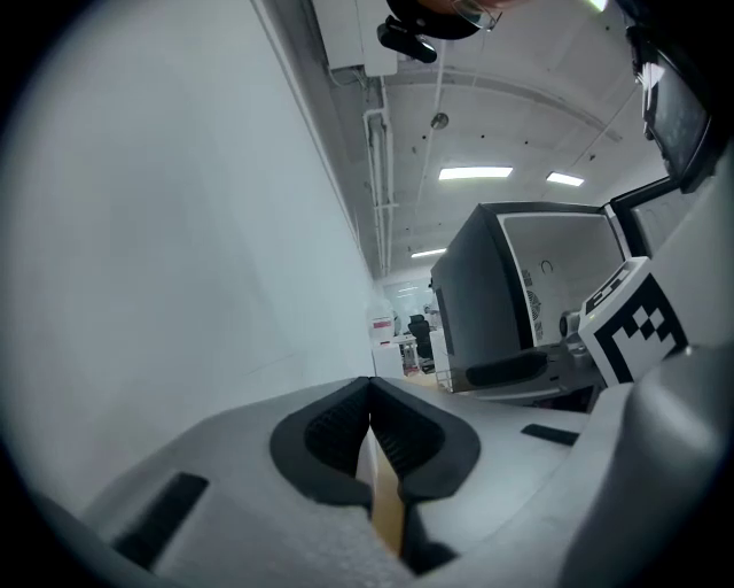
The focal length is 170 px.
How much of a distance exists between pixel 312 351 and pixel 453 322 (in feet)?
1.28

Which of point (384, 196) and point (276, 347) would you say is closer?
point (276, 347)

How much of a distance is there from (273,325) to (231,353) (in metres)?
0.12

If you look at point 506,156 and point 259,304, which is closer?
point 259,304

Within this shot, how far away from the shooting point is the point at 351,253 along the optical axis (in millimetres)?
1689

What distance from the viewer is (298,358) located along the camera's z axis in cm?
38.5

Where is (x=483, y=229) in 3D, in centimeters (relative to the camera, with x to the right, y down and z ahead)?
(17.3, -9.8, 22.2)

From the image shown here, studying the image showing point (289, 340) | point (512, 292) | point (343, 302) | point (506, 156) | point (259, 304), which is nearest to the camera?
point (512, 292)

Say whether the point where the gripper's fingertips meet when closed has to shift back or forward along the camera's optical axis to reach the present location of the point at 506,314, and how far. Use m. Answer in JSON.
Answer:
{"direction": "forward", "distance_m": 0.096}

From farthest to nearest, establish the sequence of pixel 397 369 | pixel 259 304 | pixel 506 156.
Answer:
pixel 506 156 → pixel 397 369 → pixel 259 304

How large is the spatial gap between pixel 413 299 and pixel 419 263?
105.1cm

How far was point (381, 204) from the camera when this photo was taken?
7.774 ft

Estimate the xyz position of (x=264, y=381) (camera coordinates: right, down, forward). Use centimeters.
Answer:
(-17.4, 14.8, 25.1)

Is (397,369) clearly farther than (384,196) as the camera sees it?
No

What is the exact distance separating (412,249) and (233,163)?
16.448 feet

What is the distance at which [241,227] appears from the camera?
26.1 cm

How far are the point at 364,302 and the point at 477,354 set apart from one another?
1.63 meters

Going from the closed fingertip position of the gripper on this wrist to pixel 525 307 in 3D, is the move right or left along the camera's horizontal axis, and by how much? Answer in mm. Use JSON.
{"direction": "right", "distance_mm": 202}

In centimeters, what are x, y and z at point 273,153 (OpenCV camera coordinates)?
(-26.6, -40.2, 37.6)

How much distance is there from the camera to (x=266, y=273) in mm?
325

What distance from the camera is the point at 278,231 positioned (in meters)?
0.39

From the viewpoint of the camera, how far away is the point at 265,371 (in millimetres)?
262

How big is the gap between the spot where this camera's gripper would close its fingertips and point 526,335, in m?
0.21

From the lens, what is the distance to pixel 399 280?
4841 millimetres

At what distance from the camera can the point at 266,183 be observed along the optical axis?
0.35 m

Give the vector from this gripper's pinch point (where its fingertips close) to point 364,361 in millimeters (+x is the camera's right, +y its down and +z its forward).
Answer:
(-32, 449, 1153)
